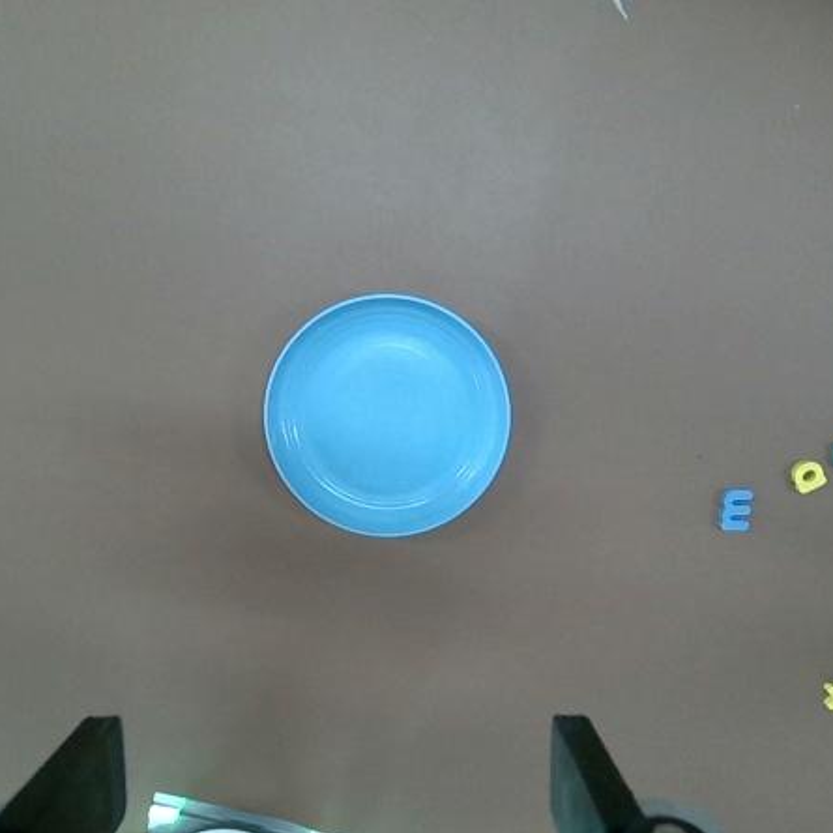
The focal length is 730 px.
How much should the claw move across and up or down to aim at the blue plate at (386, 403)? No need to be exact. Say it as you would aloud.
right: one centimetre, up: seven centimetres
How far to go forward till I'm level with the blue plate at (386, 403)? No need to be exact. Say it as you would aloud.
forty-four centimetres
